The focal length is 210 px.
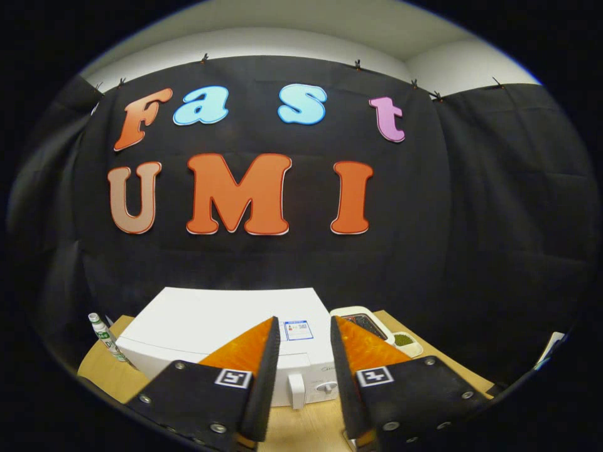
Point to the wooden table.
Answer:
(101, 376)

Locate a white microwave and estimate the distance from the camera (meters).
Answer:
(220, 326), 0.294 meters

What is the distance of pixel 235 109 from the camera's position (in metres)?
0.622

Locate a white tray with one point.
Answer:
[377, 329]

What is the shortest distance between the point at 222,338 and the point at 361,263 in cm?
61.8

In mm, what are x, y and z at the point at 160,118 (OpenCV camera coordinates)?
(-559, -502, 560)

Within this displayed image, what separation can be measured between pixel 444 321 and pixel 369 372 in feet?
3.632

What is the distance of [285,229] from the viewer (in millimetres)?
699

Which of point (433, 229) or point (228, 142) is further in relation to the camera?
point (433, 229)

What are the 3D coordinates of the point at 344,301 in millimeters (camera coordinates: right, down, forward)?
(173, 347, 762)

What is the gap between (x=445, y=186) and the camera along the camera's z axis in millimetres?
796

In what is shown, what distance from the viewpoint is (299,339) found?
273mm

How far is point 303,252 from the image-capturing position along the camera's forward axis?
718mm

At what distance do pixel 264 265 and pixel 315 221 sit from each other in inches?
9.79

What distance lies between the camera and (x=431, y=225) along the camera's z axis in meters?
0.792

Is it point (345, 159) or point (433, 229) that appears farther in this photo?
point (433, 229)

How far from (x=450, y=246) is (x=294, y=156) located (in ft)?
2.755

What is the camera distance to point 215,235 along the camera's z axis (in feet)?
2.154

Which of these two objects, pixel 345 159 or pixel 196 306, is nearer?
pixel 196 306

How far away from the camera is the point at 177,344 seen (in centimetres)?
22.1
